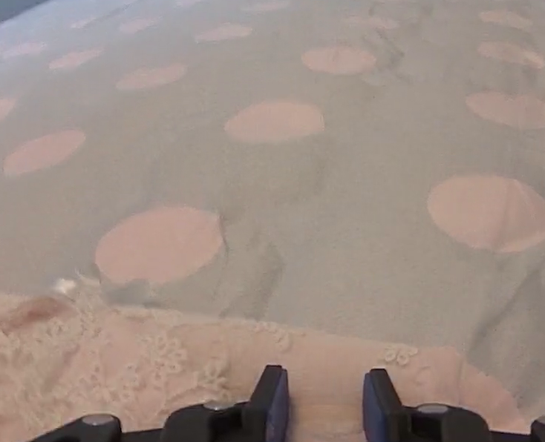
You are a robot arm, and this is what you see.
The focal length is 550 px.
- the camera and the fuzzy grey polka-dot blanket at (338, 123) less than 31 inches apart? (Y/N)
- Y
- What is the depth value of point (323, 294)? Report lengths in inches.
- 9.4 inches
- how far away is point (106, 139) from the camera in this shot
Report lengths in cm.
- 40.1 centimetres
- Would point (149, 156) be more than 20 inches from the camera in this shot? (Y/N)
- N
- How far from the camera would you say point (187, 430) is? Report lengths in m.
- 0.087 metres
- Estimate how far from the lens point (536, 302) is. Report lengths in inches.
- 8.4 inches
